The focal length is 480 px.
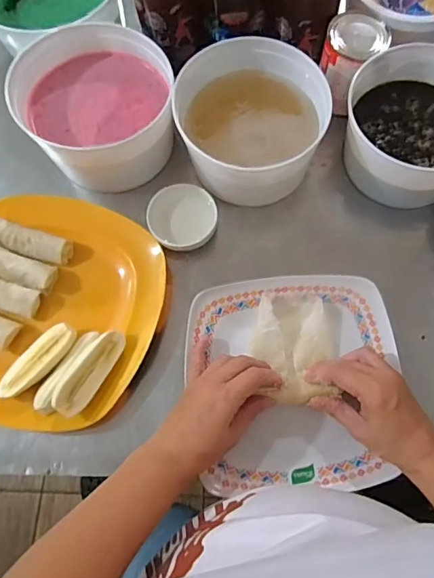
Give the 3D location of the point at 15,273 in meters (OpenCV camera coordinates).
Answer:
(-0.216, -0.019, 0.542)

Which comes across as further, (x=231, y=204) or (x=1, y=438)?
(x=231, y=204)

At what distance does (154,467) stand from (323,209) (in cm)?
35.0

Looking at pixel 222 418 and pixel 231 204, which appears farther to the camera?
pixel 231 204

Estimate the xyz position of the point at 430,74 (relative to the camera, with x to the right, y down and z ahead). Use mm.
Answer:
(259, -261, 542)

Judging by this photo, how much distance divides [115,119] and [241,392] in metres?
0.342

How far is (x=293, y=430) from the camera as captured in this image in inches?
19.69

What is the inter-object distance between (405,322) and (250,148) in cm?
26.9

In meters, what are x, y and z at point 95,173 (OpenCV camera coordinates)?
(-0.138, -0.135, 0.563)

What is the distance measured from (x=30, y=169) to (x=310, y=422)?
0.469 meters

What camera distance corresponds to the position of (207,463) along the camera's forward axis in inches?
17.31

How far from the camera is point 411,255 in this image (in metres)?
0.561

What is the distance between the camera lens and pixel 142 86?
1.850 ft

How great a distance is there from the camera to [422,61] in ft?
1.743

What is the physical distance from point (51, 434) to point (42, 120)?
34.5 centimetres

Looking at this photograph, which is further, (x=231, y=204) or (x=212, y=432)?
(x=231, y=204)

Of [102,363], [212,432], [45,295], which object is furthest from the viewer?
[45,295]

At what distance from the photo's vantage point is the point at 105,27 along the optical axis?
545 mm

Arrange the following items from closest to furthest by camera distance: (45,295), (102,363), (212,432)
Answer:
(212,432) < (102,363) < (45,295)

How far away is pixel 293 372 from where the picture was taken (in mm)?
508

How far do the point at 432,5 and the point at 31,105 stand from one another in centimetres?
49.2

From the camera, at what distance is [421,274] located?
55.6cm

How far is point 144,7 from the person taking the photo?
562mm
